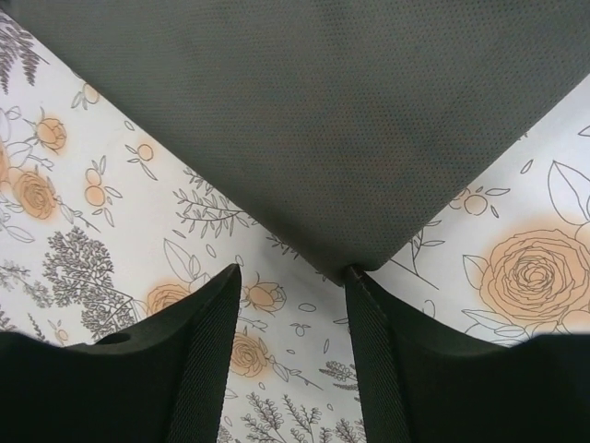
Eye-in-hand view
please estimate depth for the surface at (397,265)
155 mm

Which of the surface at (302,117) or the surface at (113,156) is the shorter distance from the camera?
the surface at (302,117)

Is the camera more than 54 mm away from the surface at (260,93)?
yes

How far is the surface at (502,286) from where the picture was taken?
145 mm

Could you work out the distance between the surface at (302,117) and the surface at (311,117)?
3 mm

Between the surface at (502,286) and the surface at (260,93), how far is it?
122 mm

